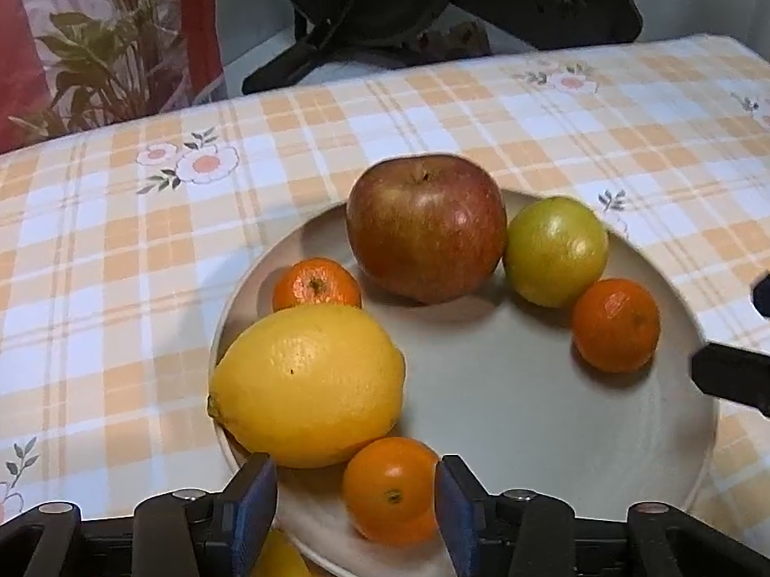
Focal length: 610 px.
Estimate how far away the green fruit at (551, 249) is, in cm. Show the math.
True size ≈ 4.2 cm
Opposite edges: (516, 214), (588, 286)
Apparent size = √((588 − 516)² + (286 − 214)²) = 102 px
Distance = focal length × true size ÷ apparent size = 610 × 4.2 ÷ 102 = 25.1 cm
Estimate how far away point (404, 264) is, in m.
0.237
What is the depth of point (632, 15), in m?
0.997
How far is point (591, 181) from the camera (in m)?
0.328
